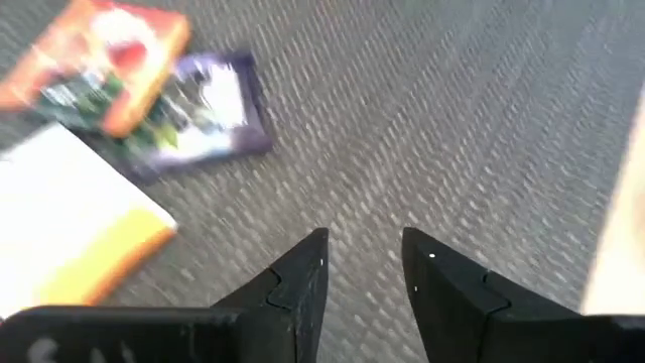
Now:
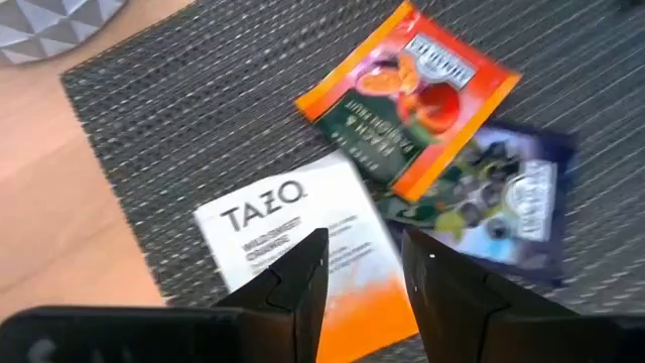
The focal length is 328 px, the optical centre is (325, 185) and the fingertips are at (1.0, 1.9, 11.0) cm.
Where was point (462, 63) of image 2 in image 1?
[132, 17]
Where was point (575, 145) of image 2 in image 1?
[250, 49]
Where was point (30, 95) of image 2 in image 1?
out of view
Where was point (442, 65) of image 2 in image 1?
[117, 22]
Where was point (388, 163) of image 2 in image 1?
[94, 114]
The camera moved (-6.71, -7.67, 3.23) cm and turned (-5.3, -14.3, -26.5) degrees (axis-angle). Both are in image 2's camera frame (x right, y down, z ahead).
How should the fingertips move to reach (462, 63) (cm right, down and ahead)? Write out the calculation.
In image 1: (132, 17)
Lens distortion: small
Corrected for the turn = (132, 17) rotated by (5.3, 14.3, 26.5) degrees = (315, -58)
Disparity in x = 315 - 462 = -147 px
Pixels from centre = 315 - 325 = -10 px
Depth = (focal length × move right - pixels from centre × move ahead) / disparity = (328 × (-6.71) - (-10) × 3.23) / (-147) = (-2200.88 - (-32.3)) / (-147) = -2168.58 / (-147) = 14.8 cm
Right of the camera = (x - centre x) × depth / focal length = (462 - 325) × 14.8 / 328 = 6.2 cm
Down from the camera = (y - centre y) × depth / focal length = (63 - 185) × 14.8 / 328 = -5.5 cm
From the fingertips = (right, down, depth) - fingertips = (6.2, -5.5, 14.8) - (1.0, 1.9, 11.0) = (5.2, -7.4, 3.8) cm
Would closing now pinch that exact spot? no
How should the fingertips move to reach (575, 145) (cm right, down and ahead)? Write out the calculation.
In image 1: (250, 49)
Lens distortion: small
Corrected for the turn = (250, 49) rotated by (5.3, 14.3, 26.5) degrees = (407, 12)
Disparity in x = 407 - 575 = -168 px
Pixels from centre = 407 - 325 = 82 px
Depth = (focal length × move right - pixels from centre × move ahead) / disparity = (328 × (-6.71) - 82 × 3.23) / (-168) = (-2200.88 - 264.86) / (-168) = -2465.74 / (-168) = 14.7 cm
Right of the camera ≈ 11.4 cm
Down from the camera ≈ -1.8 cm
From the fingertips = (right, down, depth) - fingertips = (11.4, -1.8, 14.7) - (1.0, 1.9, 11.0) = (10.4, -3.7, 3.7) cm
Would closing now pinch that exact spot? no
